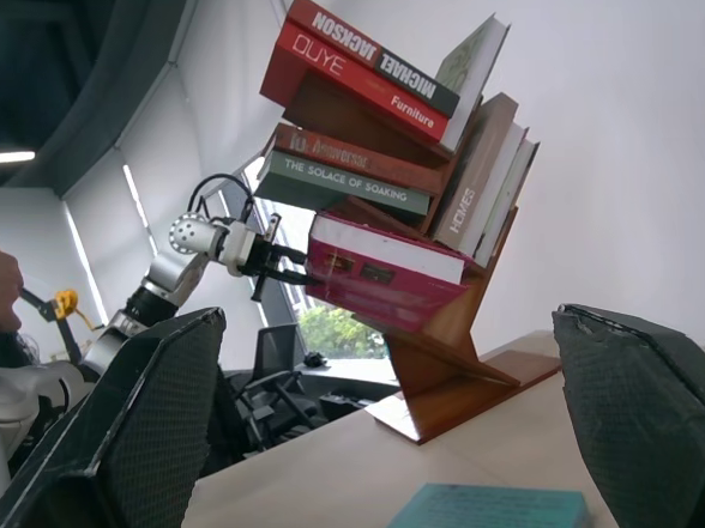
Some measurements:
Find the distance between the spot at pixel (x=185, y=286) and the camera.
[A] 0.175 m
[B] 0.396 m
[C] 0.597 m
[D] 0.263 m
[C]
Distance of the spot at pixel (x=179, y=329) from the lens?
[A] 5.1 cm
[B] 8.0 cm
[B]
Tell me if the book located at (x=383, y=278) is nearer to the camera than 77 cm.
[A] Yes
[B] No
[A]
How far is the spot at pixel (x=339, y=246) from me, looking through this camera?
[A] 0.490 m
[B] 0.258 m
[A]
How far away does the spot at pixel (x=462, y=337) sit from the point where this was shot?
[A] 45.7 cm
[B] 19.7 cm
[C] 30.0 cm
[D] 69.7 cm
[D]
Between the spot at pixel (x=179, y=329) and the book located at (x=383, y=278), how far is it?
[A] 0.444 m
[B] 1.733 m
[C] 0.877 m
[A]
